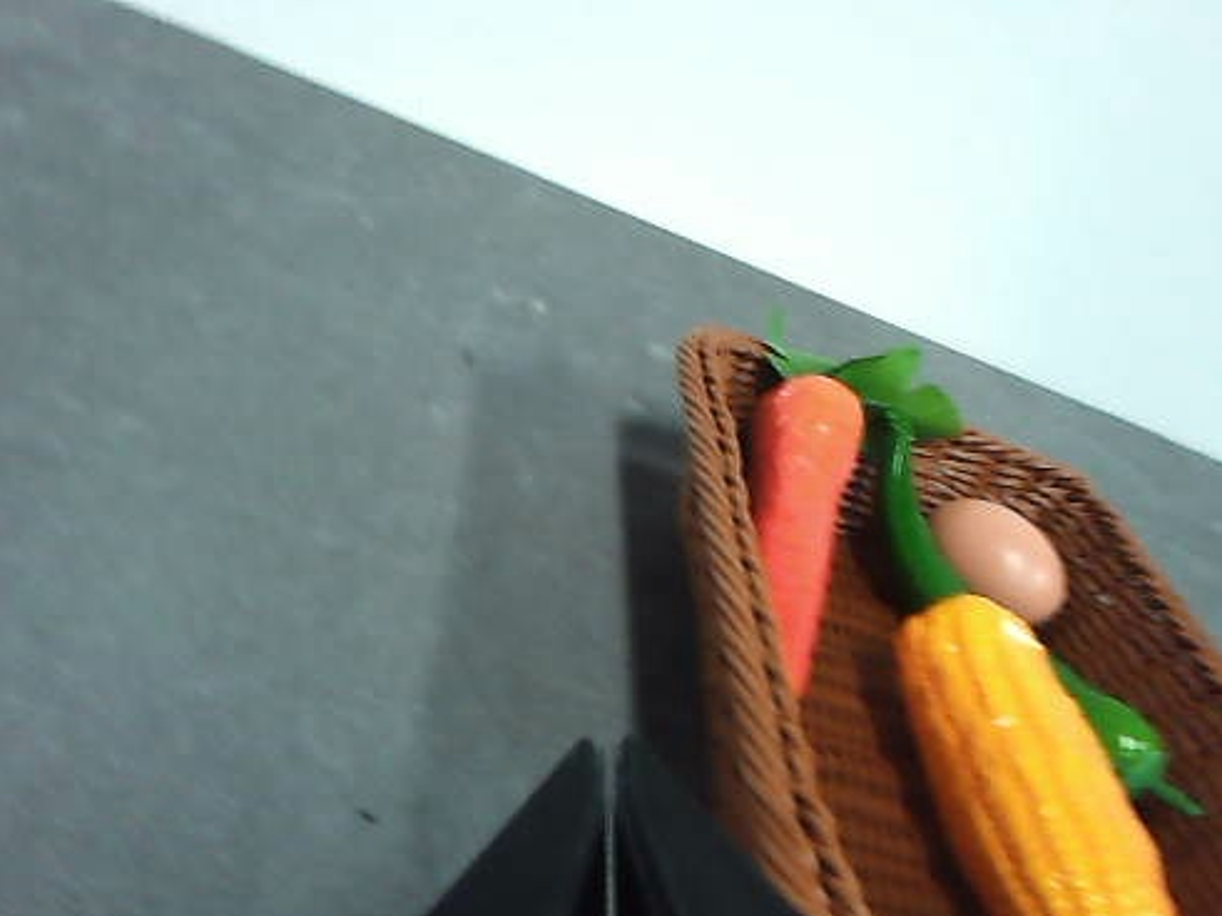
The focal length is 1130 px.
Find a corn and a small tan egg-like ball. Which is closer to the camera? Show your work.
Corn: pixel (1054, 850), depth ≈ 28.1 cm
Small tan egg-like ball: pixel (1009, 563), depth ≈ 42.6 cm
Comparison: 28.1 < 42.6
Closer to the camera: corn
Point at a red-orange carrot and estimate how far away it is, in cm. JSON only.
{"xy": [805, 444], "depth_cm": 39.2}
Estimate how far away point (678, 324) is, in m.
0.615
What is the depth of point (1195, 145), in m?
0.726
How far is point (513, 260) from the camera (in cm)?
59.0
